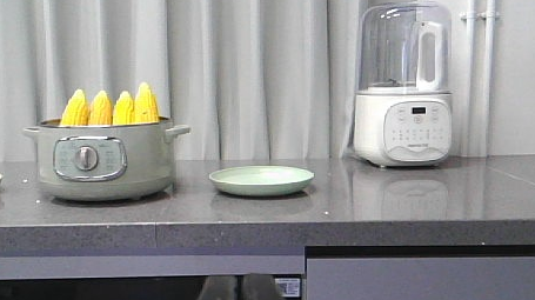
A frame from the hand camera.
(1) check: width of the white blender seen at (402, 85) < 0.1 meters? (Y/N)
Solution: N
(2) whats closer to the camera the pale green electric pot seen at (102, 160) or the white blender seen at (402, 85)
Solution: The pale green electric pot
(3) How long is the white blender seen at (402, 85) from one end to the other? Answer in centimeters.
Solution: Approx. 36.0 centimeters
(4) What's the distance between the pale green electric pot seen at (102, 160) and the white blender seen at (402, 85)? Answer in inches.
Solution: Approx. 28.5 inches
